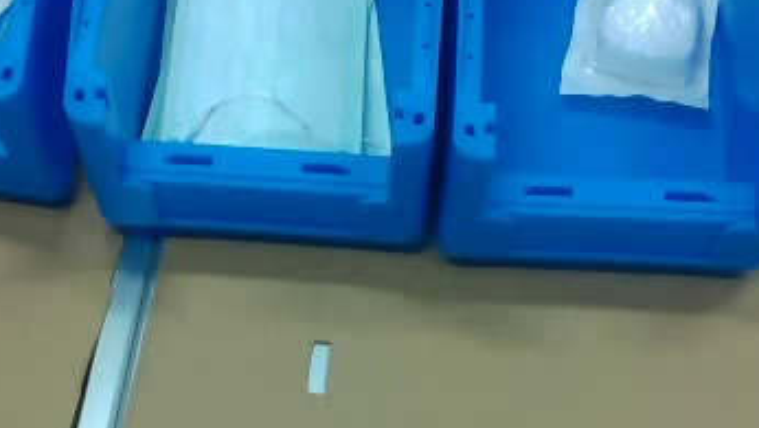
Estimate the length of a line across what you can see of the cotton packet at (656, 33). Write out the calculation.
Actual size ≈ 6.6 cm
Edges: (575, 25), (711, 40)
Size in pixels = sqrt((711 - 575)^2 + (40 - 25)^2) = 137 px
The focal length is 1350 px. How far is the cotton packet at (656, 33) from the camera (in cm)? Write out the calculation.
Depth = focal length * actual size / size in pixels = 1350 * 6.6 / 137 = 65.0 cm
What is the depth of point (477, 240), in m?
0.60
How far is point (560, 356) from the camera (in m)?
0.60
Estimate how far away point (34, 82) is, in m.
0.56
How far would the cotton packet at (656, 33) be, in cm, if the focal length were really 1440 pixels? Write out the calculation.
Depth = focal length * actual size / size in pixels = 1440 * 6.6 / 137 = 69.4 cm
